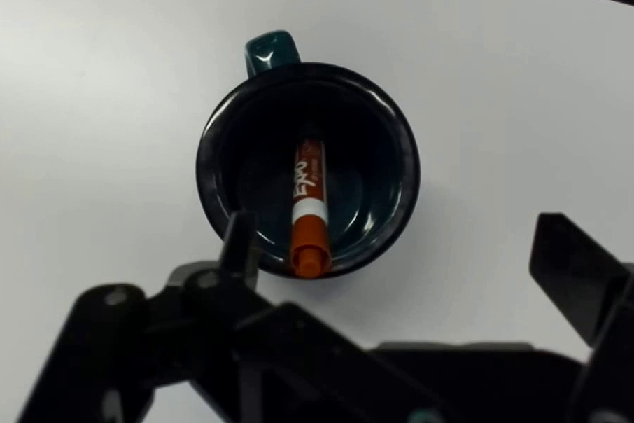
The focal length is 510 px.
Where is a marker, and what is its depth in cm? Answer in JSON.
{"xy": [309, 243], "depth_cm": 21.4}
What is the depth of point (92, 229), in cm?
31.7
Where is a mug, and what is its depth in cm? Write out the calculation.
Position in the image: (294, 92)
Edges: (212, 114), (405, 226)
Size in the image = sqrt((405 - 212)**2 + (226 - 114)**2) = 223 px
True size ~ 10.3 cm
Distance = focal length * true size / size in the image = 510 * 10.3 / 223 = 23.6 cm
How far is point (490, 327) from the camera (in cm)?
32.1
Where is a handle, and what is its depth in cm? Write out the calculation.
Position in the image: (272, 52)
Edges: (246, 59), (294, 44)
Size in the image = sqrt((294 - 246)**2 + (59 - 44)**2) = 50 px
True size ~ 2.6 cm
Distance = focal length * true size / size in the image = 510 * 2.6 / 50 = 26.5 cm
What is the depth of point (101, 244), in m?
0.316
